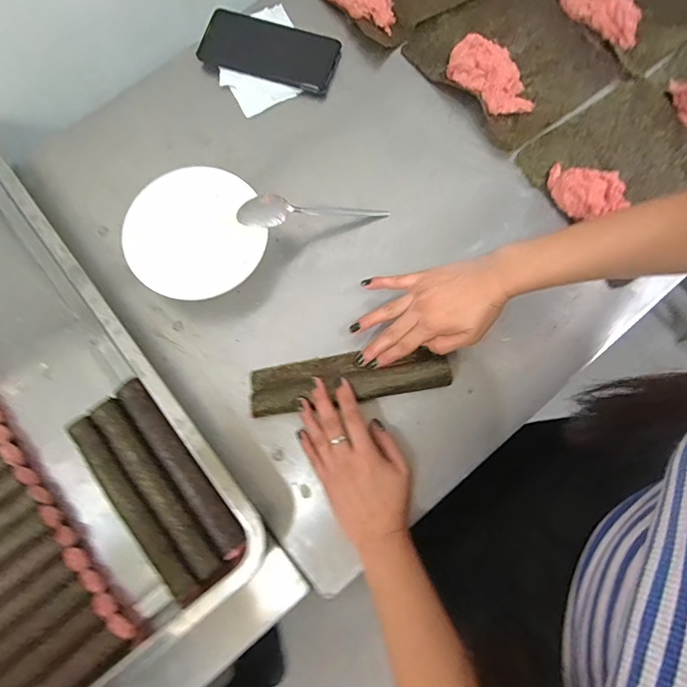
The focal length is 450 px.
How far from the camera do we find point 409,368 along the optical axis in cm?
45.1

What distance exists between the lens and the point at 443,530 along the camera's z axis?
23.20 inches

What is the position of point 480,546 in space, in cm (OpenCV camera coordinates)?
(17.3, 25.6, 56.7)

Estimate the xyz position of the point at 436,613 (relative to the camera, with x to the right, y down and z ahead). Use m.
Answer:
(0.069, 0.201, 0.336)

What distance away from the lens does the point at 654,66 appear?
21.34 inches

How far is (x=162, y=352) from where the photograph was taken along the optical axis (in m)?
0.490

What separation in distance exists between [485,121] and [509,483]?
0.436 m

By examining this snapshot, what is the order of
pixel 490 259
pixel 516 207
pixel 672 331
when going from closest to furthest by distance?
pixel 490 259
pixel 516 207
pixel 672 331

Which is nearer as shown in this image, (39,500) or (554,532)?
(39,500)

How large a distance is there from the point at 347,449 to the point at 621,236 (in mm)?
297

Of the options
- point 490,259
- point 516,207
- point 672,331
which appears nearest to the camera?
point 490,259

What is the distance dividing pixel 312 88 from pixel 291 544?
0.515m

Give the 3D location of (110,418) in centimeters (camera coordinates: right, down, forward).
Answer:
(-23.1, 7.4, 45.2)

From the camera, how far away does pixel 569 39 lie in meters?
0.550

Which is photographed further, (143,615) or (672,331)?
(672,331)

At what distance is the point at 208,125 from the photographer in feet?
1.813

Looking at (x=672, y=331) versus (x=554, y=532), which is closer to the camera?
(x=554, y=532)

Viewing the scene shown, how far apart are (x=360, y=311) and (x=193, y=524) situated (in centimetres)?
26.9

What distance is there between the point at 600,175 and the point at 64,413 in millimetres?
631

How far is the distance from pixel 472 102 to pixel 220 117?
30.3cm

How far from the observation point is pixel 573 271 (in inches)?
15.42

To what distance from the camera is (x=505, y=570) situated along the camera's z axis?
1.806ft

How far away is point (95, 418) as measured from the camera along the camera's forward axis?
452 mm
